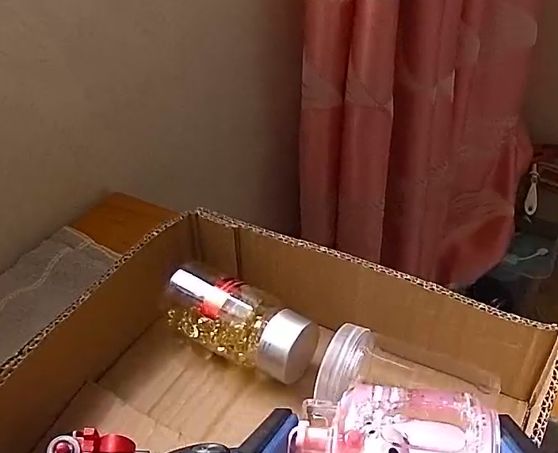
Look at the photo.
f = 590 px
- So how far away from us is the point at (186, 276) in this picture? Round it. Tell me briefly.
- Seen from the camera, the point at (186, 276) lies at a depth of 35 cm.
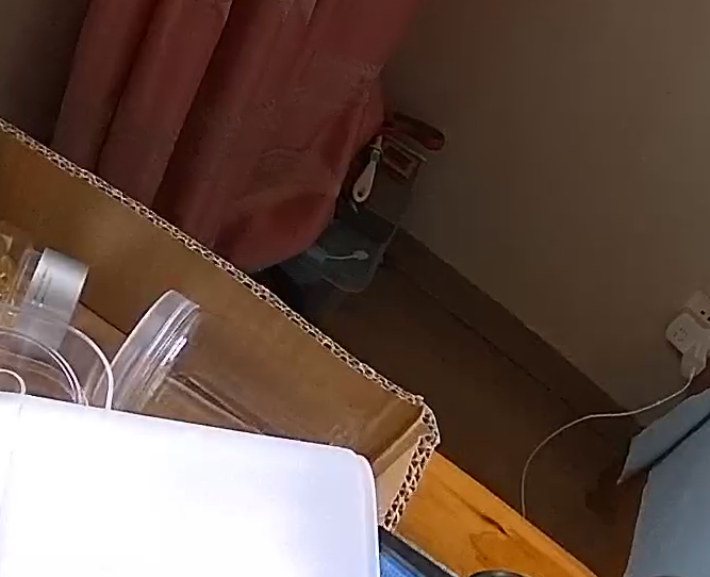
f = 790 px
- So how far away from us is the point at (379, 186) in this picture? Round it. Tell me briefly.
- Seen from the camera, the point at (379, 186) lies at a depth of 120 cm.
